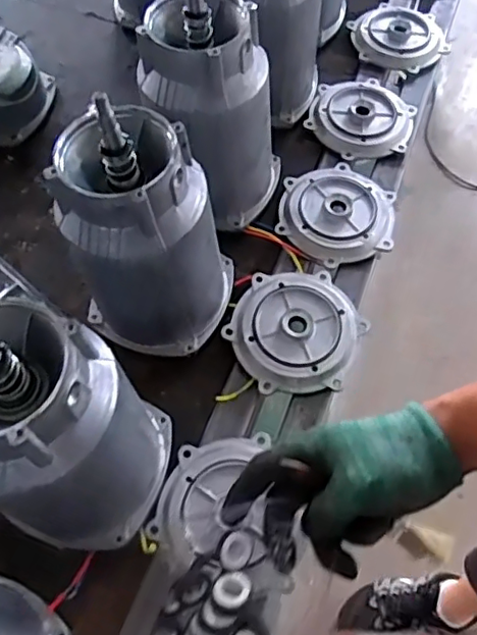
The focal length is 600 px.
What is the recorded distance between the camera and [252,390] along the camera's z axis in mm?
582

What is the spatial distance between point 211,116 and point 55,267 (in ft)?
0.820

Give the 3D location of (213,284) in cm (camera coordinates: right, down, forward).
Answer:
(-2.3, -3.1, 56.3)

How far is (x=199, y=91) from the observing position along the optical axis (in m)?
0.506

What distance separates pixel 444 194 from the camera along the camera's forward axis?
1671mm

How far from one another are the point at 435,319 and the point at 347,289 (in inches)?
37.39

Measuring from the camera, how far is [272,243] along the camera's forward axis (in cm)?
64.1

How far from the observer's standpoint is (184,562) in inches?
19.59

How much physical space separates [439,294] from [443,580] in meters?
0.691

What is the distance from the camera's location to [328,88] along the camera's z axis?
0.745 meters

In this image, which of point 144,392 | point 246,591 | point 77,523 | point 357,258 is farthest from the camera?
point 357,258

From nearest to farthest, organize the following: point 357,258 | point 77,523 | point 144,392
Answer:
point 77,523, point 144,392, point 357,258

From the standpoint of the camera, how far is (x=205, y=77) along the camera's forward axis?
0.497 metres

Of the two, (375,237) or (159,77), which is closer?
(159,77)

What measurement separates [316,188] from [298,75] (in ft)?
0.449

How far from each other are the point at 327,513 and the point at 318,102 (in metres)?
0.508

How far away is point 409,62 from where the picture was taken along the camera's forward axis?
30.42 inches

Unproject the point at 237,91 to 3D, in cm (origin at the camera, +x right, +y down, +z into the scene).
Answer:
(0.0, -19.9, 51.7)

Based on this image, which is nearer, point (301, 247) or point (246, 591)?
point (246, 591)

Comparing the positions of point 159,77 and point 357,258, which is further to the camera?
point 357,258

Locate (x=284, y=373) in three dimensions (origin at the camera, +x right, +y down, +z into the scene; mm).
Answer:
(44, 52, 564)

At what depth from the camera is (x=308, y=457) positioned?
440 mm

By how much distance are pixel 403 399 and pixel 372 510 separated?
3.086ft
